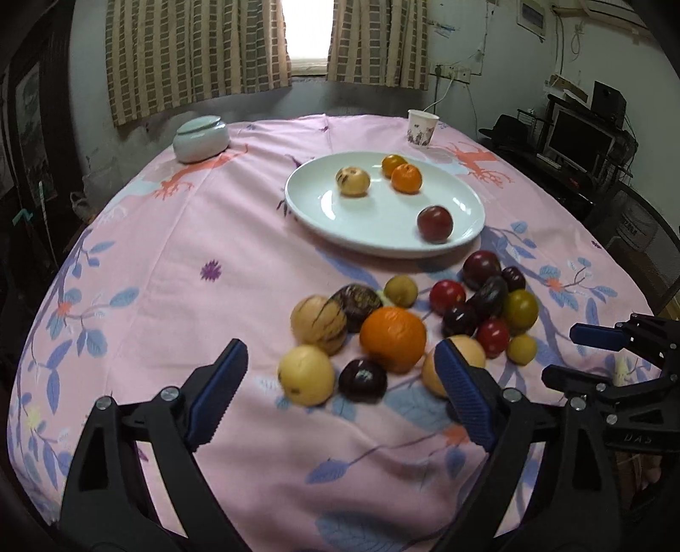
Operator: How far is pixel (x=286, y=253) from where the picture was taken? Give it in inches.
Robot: About 10.5in.
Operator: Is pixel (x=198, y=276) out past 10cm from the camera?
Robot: yes
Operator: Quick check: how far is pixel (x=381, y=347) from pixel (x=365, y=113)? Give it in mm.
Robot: Best guess: 1256mm.
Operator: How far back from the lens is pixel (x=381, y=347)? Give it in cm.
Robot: I'd estimate 16.0cm.
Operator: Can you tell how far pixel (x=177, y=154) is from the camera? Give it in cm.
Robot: 47.0cm.
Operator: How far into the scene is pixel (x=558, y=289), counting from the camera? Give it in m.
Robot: Around 0.231m.
